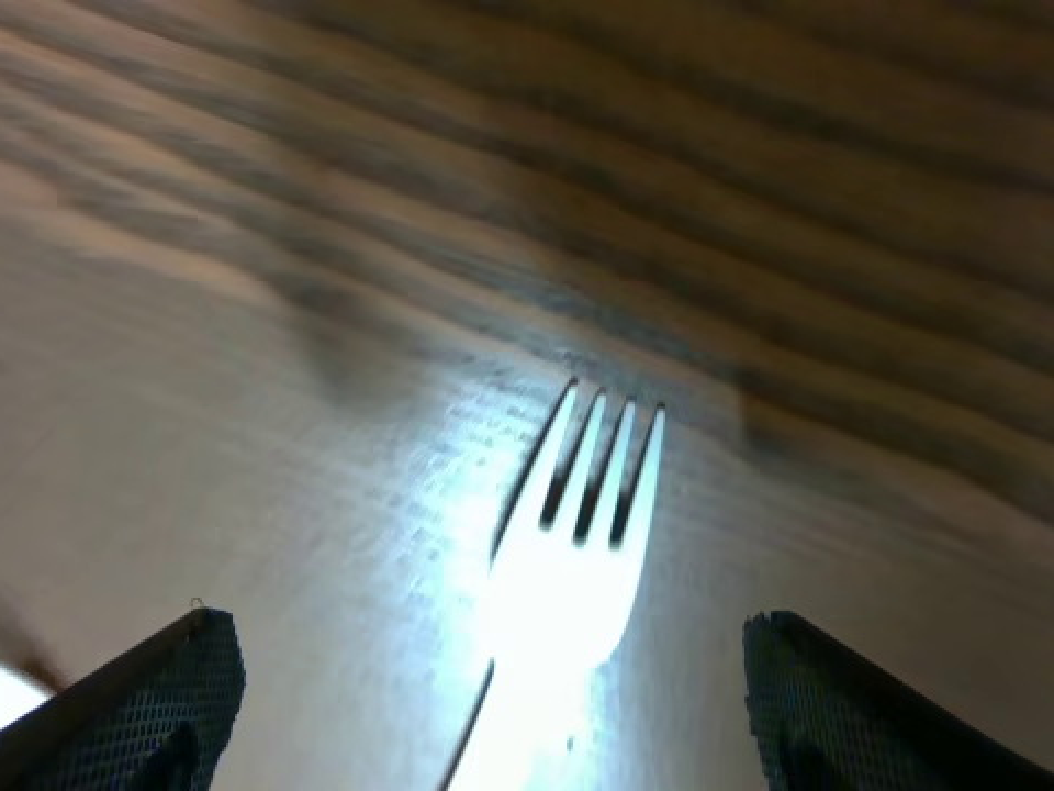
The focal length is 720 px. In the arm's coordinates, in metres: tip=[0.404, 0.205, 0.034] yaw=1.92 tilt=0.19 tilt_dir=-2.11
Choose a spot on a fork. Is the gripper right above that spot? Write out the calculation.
Fork: at (563, 574)
Spot straight below the gripper: (503, 515)
Gap right in the picture ≈ 0.012 m
Gap up in the picture ≈ -0.012 m
Picture right, in the arm's axes = (cos(yaw), sin(yaw)) = (cos(1.92), sin(1.92)) = (-0.342, 0.940)
Picture up, in the arm's axes = (-sin(yaw), cos(yaw)) = (-0.940, -0.342)
Move = gap right * picture right + gap up * picture up = 0.012 * (-0.342, 0.940) + (-0.012) * (-0.940, -0.342) = (0.007, 0.015) m
New position = tip + move = (0.404, 0.205) + (0.007, 0.015) = (0.411, 0.220) m
Distance to move = sqrt(0.007^2 + 0.015^2) = 0.017 m
Lined up (within 0.02 m)? 0.017 < 0.02, so yes
